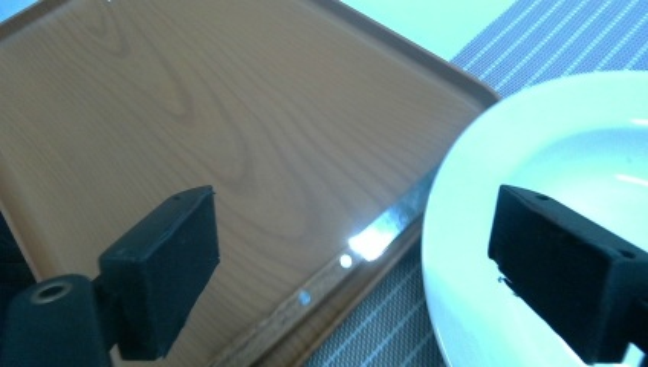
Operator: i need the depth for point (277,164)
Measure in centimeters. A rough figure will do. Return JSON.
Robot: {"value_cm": 21}
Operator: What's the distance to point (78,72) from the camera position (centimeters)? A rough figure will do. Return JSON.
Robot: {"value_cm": 27}
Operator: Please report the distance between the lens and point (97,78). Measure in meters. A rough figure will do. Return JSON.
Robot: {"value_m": 0.26}
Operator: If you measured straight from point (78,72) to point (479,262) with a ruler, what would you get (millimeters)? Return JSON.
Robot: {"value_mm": 319}
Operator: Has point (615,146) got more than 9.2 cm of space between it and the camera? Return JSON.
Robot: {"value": true}
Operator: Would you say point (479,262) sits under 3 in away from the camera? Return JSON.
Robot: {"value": false}
